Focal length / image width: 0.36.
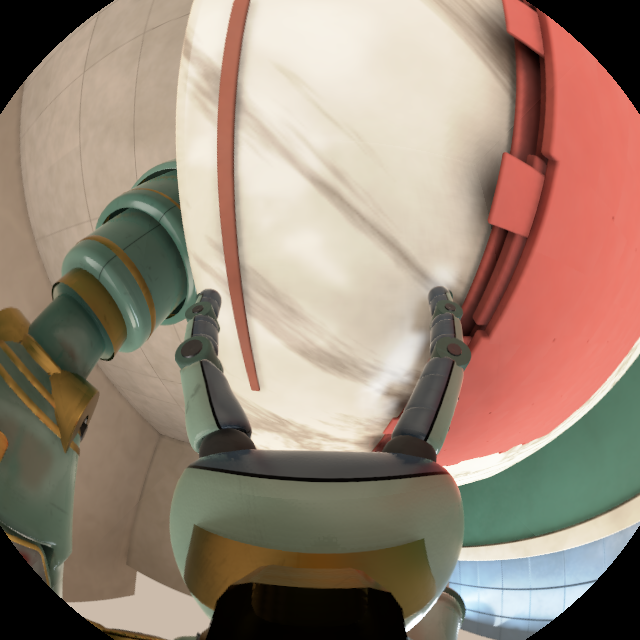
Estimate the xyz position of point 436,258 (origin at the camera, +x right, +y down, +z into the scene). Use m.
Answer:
(0.060, -0.032, 0.105)

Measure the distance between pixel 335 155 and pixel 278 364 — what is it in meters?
0.136

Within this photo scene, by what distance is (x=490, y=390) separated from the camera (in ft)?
0.444

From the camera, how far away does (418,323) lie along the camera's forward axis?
13.3 cm

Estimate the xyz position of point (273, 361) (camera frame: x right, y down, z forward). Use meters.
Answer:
(-0.033, 0.030, 0.160)

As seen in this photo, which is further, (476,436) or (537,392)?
(476,436)

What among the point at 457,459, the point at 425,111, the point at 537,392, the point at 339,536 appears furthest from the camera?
the point at 457,459

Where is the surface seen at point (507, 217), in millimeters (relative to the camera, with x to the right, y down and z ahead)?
(79, -43, 67)

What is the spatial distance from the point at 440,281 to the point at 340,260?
0.187ft

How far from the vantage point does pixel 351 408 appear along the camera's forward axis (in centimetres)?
20.0

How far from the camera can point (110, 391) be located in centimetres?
177.0

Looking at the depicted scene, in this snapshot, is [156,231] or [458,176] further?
[156,231]

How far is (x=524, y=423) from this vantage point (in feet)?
0.658

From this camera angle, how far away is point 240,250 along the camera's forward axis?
107 mm

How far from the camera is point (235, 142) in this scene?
73 millimetres

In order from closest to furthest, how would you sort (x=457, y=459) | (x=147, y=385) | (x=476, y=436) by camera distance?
(x=476, y=436) < (x=457, y=459) < (x=147, y=385)

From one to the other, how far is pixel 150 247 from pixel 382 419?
12.83 inches

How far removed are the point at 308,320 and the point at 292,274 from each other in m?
0.031

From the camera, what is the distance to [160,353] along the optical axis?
1.344 m

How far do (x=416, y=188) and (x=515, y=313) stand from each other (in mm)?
81

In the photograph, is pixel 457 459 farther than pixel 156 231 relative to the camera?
Yes

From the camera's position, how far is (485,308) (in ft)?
0.328

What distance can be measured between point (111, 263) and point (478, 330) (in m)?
0.314
